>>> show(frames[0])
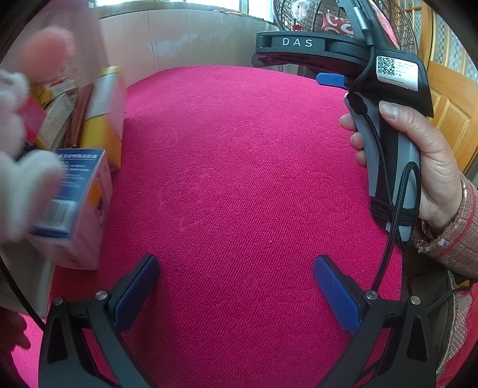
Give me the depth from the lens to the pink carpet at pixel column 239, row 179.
14.5 cm
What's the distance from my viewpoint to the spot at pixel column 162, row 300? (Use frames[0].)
9.1 cm
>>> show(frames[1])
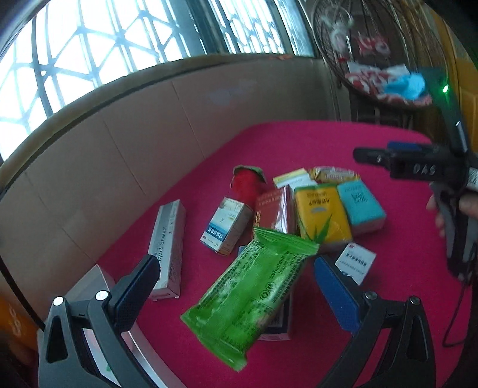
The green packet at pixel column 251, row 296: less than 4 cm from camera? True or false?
false
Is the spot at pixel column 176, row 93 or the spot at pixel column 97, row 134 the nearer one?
the spot at pixel column 97, row 134
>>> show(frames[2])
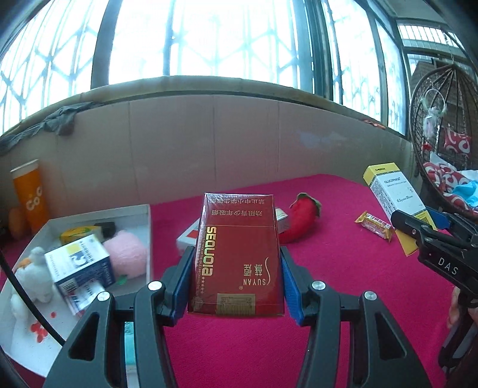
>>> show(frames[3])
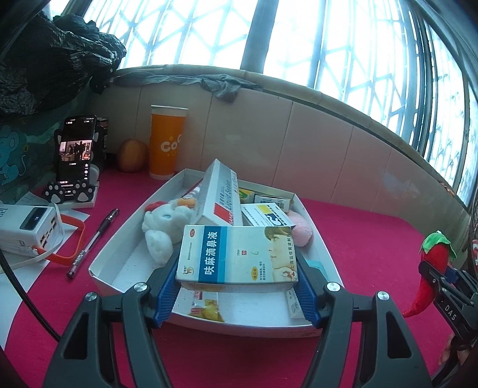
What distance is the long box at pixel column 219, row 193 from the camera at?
18.7 cm
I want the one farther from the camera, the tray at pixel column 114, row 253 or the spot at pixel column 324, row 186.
the spot at pixel column 324, row 186
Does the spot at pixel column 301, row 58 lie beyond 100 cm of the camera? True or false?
false
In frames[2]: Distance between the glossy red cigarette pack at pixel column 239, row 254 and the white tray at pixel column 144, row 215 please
27.0 cm
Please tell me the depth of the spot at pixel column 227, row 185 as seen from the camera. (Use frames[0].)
14.1 cm
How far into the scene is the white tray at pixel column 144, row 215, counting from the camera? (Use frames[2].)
31.0 cm
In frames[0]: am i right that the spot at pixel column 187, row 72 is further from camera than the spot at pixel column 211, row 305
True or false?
true
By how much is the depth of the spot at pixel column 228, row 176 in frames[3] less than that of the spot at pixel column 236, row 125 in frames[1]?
32.3 cm
